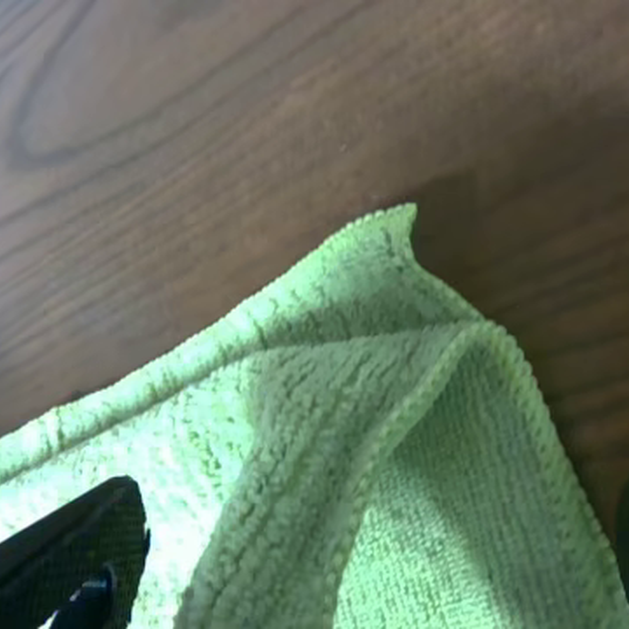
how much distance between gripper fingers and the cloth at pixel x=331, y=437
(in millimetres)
I estimate 15 mm.
